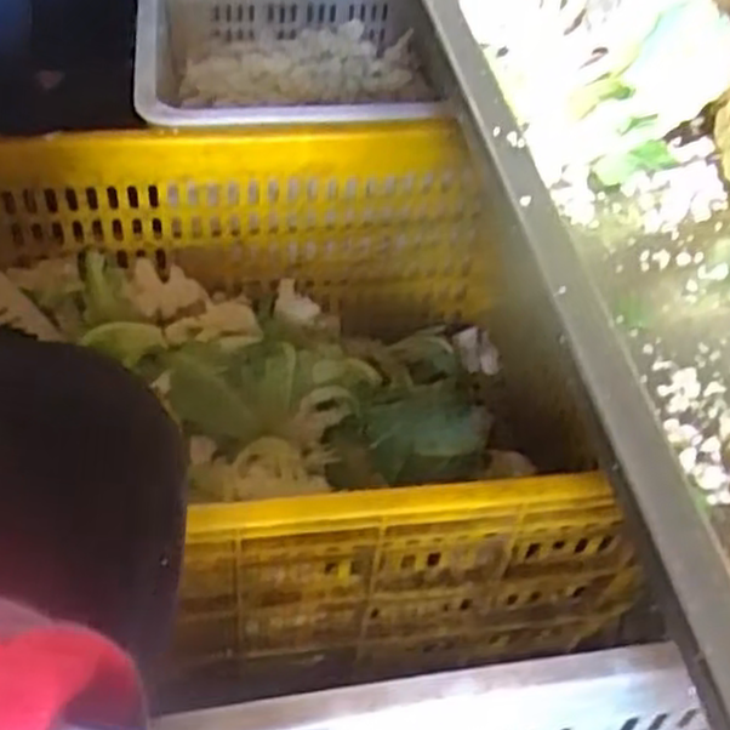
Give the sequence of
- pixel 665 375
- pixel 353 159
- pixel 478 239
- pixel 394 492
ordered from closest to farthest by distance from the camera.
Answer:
1. pixel 665 375
2. pixel 394 492
3. pixel 353 159
4. pixel 478 239

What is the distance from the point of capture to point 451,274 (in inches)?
34.83

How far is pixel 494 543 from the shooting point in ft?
1.94

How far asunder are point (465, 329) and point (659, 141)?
1.304ft

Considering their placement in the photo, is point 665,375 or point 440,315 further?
point 440,315

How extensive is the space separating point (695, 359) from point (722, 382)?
0.049 ft

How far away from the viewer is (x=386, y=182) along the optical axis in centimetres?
77.1

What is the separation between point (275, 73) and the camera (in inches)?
41.95

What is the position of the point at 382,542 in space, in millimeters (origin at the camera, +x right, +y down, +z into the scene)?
(10, 101, 554)

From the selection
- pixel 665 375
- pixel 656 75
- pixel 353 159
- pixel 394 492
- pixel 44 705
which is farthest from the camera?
pixel 353 159

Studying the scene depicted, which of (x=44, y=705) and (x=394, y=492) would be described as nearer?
(x=44, y=705)

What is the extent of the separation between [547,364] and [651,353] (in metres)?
0.46

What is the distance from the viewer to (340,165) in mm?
749

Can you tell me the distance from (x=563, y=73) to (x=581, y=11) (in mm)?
34

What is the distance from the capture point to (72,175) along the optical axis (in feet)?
2.38

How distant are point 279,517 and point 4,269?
0.39 metres

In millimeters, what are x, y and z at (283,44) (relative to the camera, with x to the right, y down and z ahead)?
(-105, -412, 1195)

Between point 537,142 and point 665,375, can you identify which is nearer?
point 665,375

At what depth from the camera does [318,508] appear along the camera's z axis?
51.6cm

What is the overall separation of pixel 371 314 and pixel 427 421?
161mm

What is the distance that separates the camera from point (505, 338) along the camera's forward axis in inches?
35.35

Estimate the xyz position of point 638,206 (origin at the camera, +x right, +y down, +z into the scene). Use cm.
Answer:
(14.1, -8.2, 49.3)

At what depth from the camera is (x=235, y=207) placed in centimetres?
77.1
